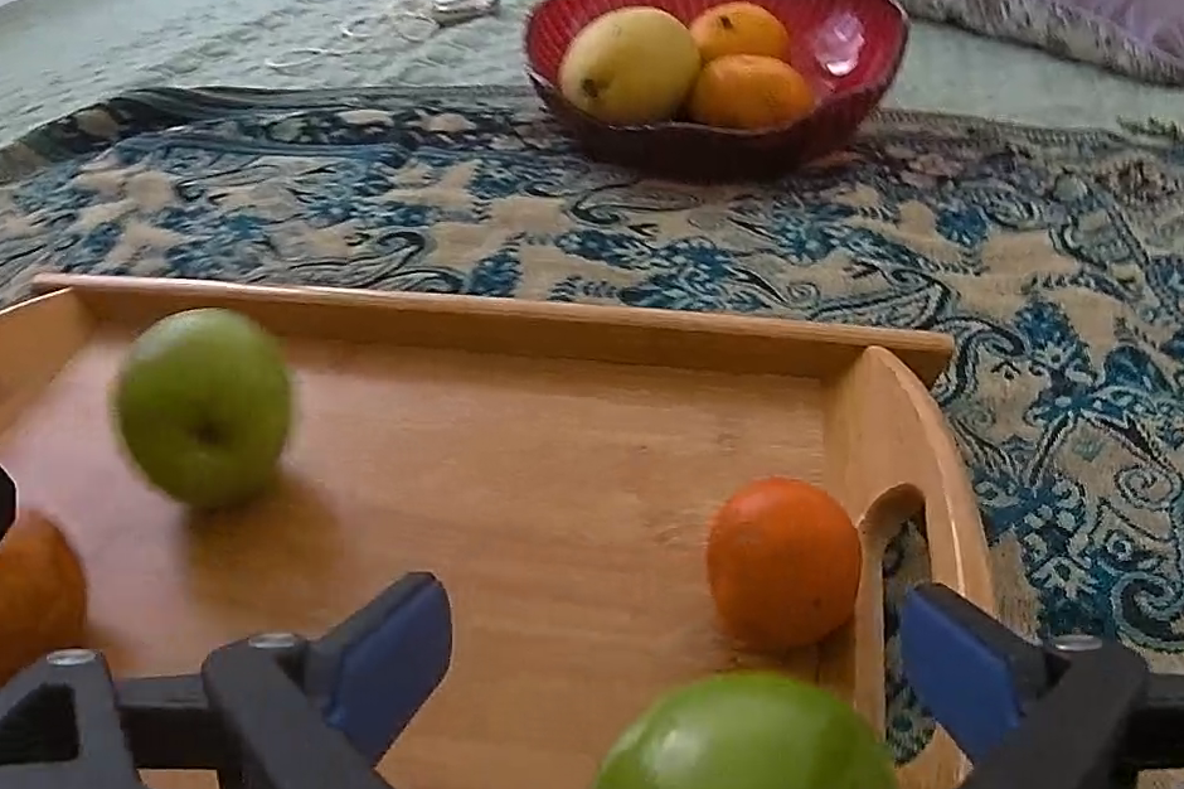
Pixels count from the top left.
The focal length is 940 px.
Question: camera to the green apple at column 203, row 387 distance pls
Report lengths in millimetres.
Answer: 236 mm

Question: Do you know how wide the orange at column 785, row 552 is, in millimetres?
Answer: 36 mm

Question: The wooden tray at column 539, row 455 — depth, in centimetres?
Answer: 28.3 cm

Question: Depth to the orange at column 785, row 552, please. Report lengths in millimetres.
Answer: 207 mm

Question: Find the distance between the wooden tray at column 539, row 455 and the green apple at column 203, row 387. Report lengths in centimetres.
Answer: 10.3 cm

